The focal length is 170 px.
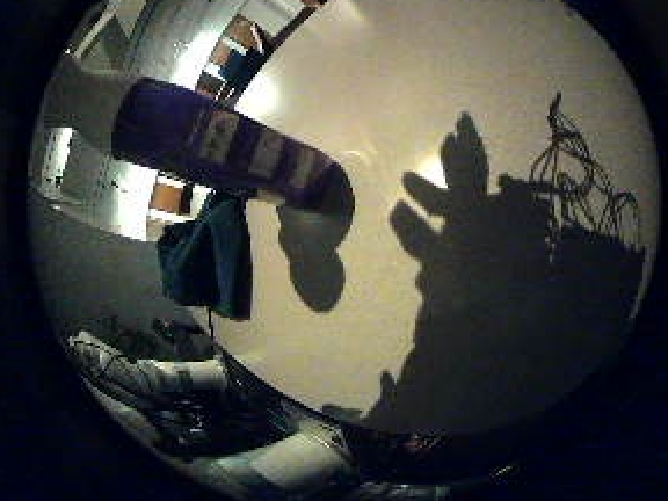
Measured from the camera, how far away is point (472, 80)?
0.052 metres

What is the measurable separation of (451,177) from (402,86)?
0.275 ft

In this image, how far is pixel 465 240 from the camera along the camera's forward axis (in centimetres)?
7.3

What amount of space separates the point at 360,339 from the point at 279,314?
0.310 feet

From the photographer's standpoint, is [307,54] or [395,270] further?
[307,54]

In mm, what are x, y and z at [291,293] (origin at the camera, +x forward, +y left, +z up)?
(163, 39, -40)

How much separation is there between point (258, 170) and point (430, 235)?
9.4 centimetres

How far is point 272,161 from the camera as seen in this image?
0.253ft

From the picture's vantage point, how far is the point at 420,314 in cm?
8.9

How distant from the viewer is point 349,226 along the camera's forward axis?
0.120 m

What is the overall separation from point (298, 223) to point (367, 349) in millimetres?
114

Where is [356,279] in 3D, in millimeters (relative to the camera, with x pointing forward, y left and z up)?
(116, -14, -19)

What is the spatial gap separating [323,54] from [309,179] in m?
0.238

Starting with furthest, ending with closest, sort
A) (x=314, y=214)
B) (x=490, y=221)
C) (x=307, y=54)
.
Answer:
1. (x=307, y=54)
2. (x=314, y=214)
3. (x=490, y=221)

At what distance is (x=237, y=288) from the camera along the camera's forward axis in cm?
22.0

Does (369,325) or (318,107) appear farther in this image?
(318,107)

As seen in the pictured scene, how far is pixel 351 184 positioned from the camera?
0.389 feet

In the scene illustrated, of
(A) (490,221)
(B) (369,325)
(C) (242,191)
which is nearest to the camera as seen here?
(A) (490,221)

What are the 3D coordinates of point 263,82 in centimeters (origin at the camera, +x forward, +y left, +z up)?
(30.6, 20.7, 43.0)

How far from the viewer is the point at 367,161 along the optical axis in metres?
0.109

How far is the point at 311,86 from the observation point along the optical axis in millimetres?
159

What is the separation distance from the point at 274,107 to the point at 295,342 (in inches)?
13.20

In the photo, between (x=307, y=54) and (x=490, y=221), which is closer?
(x=490, y=221)
